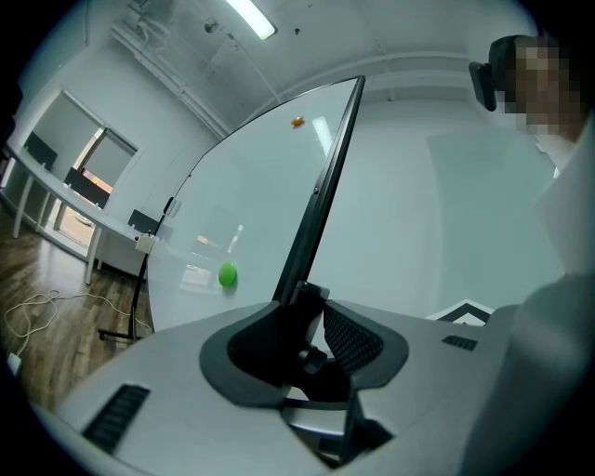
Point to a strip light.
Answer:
(248, 18)

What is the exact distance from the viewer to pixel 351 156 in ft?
3.64

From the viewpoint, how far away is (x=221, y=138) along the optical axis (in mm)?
2102

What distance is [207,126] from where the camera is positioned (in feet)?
6.14

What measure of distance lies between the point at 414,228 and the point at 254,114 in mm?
2735

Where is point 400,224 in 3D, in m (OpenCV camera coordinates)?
(0.569, -0.063, 0.692)

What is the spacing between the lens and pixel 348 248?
80.1 cm

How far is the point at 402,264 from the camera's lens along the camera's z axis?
0.61 m

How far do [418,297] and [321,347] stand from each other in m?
0.54

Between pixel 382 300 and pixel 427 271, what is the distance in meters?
0.26

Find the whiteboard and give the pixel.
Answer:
(247, 199)

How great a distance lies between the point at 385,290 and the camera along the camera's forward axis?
60.5cm

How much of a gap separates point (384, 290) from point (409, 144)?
1.14 m

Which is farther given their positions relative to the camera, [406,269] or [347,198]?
[347,198]

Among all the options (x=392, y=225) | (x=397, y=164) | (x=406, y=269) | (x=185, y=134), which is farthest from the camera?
(x=185, y=134)

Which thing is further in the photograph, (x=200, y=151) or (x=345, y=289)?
(x=200, y=151)

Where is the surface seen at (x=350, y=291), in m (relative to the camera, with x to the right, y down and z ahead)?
(0.274, 0.296, 0.690)

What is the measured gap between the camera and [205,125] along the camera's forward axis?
1.87m

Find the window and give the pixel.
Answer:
[89,153]

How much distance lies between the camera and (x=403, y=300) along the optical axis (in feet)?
1.77
